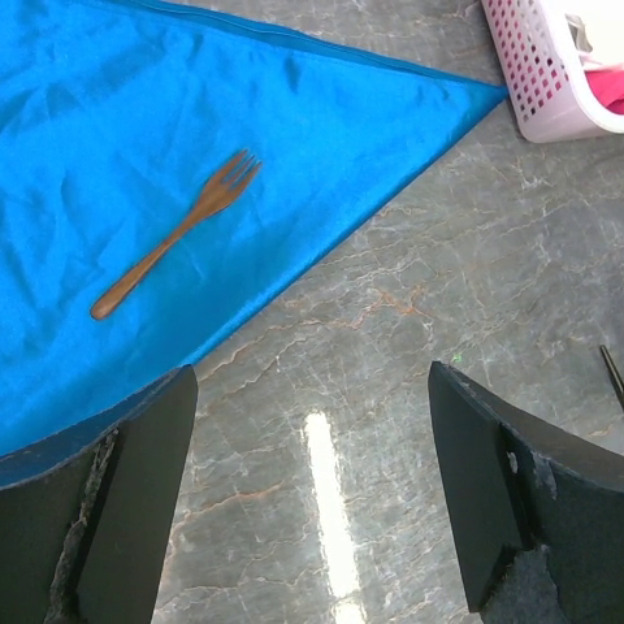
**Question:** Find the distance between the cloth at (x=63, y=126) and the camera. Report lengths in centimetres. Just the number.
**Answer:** 35.0

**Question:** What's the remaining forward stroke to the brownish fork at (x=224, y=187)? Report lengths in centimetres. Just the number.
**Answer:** 23.3

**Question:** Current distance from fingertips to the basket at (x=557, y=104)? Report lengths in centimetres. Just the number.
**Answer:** 37.0

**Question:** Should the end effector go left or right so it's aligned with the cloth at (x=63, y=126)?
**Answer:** left

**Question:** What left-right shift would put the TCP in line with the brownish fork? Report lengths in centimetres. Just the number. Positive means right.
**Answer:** -6.7

